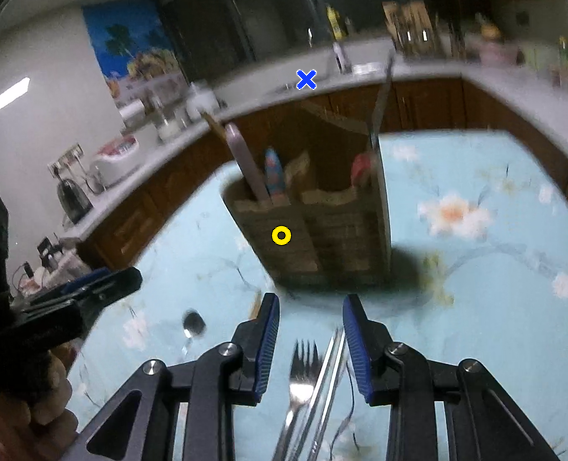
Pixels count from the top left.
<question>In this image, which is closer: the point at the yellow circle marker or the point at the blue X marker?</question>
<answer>the point at the yellow circle marker</answer>
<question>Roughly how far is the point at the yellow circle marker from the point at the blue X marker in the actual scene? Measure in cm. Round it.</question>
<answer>around 181 cm</answer>
